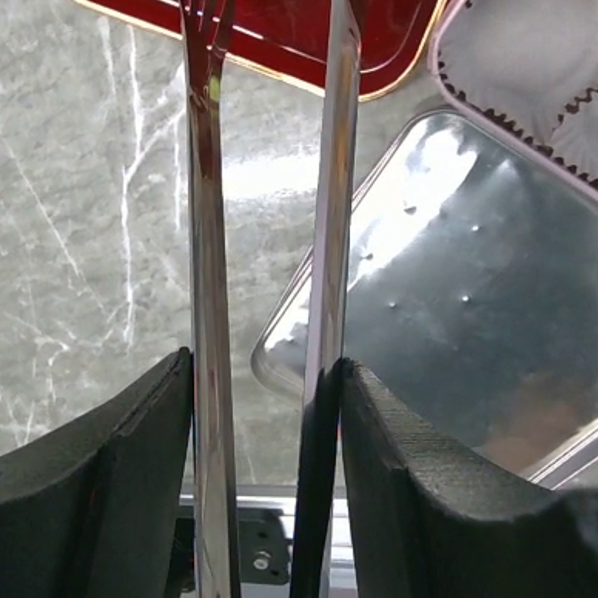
Q: side-to-side offset of the white pleated paper cup at x=555, y=16 from fingertips
(Unit: centimeters) Round it.
A: Right by 10 cm.
Q: If the end effector travels 10 cm straight along where it's pointed, does it stop short of the white pleated paper cup at x=555, y=16? True or false?
A: True.
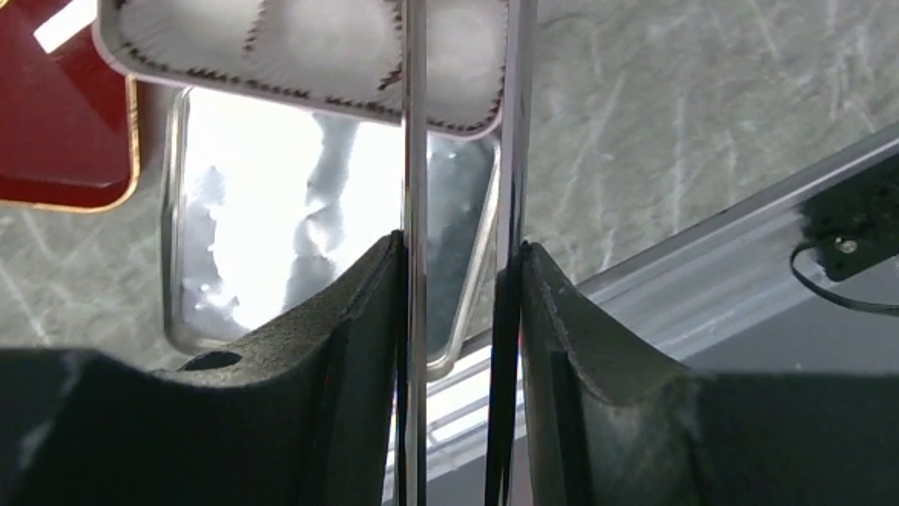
Q: side-to-side offset of the red tray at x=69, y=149 from fingertips
(Unit: centimeters) Round it.
A: Left by 22 cm.
Q: If the end effector travels 8 cm straight along where it's pointed, does it stop short of the red tray? True or false?
A: True.
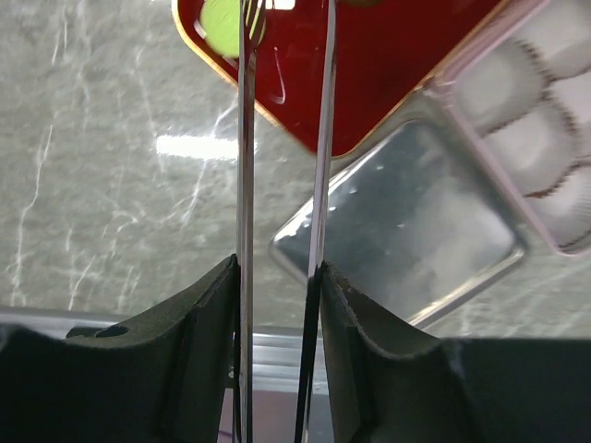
Q: side-to-side offset of the red tray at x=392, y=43 from fingertips
(Unit: centimeters) Round it.
A: Right by 8 cm.
Q: If the end effector travels 40 cm straight along where it's pointed, does it stop short of the red tray? True or false?
A: False.
